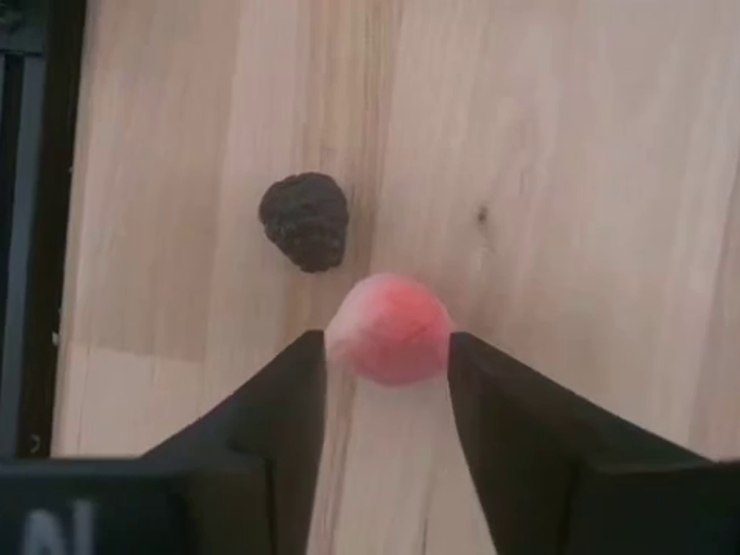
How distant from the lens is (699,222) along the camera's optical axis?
13.7 cm

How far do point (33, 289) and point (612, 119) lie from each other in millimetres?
174

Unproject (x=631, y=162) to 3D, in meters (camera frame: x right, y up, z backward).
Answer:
(0.071, 0.031, -0.138)

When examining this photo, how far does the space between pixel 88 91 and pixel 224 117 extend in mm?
44

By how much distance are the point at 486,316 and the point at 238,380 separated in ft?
0.24

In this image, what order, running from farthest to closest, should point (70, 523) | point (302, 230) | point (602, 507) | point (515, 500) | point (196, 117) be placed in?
point (196, 117), point (302, 230), point (515, 500), point (602, 507), point (70, 523)

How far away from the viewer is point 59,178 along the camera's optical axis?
14.6 centimetres

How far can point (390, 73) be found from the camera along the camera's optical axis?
0.459 feet

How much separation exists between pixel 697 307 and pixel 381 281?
8.6 cm

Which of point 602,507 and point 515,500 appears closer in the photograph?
point 602,507

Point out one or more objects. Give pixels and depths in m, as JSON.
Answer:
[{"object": "dark berry", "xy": [304, 219], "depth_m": 0.123}, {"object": "small pink fruit", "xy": [386, 327], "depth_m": 0.121}]

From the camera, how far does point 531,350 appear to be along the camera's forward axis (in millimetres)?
140

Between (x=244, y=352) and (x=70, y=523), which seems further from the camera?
(x=244, y=352)

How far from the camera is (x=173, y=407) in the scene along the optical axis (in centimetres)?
14.7

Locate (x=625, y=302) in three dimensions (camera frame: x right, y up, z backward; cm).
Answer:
(6.9, -0.7, -13.9)

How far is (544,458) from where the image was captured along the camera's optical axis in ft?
0.23

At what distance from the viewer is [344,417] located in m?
0.14

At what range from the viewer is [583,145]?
13.8 centimetres
